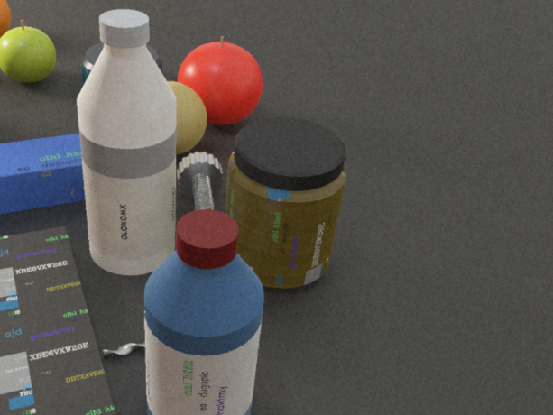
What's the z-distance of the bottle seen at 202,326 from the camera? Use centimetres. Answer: 32.2
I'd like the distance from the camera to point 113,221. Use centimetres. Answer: 46.0
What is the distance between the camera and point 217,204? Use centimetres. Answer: 57.0
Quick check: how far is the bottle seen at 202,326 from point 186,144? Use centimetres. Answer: 30.2
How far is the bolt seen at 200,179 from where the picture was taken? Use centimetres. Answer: 55.2
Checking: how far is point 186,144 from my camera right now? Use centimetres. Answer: 59.8
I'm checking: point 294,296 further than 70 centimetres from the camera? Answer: no
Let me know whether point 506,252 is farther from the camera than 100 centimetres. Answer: no
